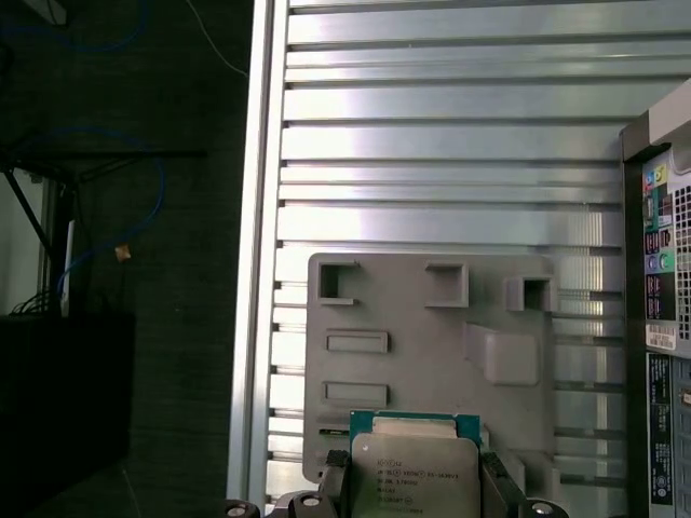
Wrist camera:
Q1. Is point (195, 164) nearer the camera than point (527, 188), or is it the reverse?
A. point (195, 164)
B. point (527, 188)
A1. B

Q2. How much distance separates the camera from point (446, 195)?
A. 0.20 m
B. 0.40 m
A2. B

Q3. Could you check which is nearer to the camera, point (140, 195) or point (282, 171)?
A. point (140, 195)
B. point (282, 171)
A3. B

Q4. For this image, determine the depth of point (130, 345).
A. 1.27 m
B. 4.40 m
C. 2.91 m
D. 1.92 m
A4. A

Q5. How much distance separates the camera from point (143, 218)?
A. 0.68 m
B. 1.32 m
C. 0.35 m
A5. B

